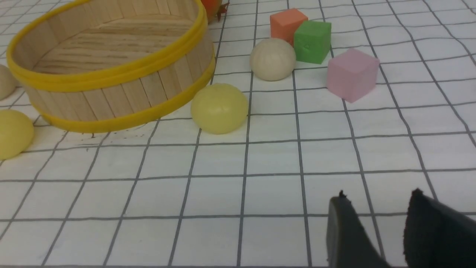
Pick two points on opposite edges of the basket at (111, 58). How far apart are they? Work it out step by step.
True size ≈ 21.5 cm
Opposite edges: (9, 66), (214, 66)
Size in pixels = 214 - 9 = 205 px
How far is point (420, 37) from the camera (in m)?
0.40
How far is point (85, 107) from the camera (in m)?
0.33
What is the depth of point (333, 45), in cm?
41.9
